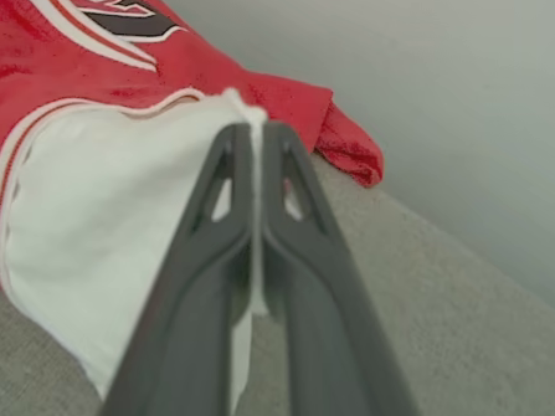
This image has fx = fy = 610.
A string stretched from pixel (433, 173) to pixel (509, 76) would measure 10.9 cm.
A string stretched from pixel (417, 292) to pixel (529, 212) would measure 20.0 cm.
A string stretched from pixel (291, 39) to pixel (489, 406) would measure 27.2 cm.
The depth at pixel (509, 76) is 38.0 cm.
The distance between the camera and pixel (529, 212) comes out to 45.7 cm.
